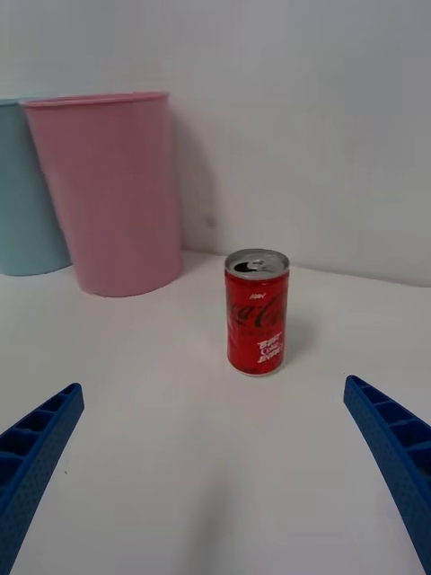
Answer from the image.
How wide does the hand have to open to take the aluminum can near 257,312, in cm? 4.9 centimeters
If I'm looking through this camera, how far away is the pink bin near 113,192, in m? 0.379 meters
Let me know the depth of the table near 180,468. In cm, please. 24.2 centimeters
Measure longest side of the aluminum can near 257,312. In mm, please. 111 millimeters
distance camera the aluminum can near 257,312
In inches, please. 10.9 inches
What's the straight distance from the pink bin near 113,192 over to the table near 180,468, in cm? 27.9 centimeters
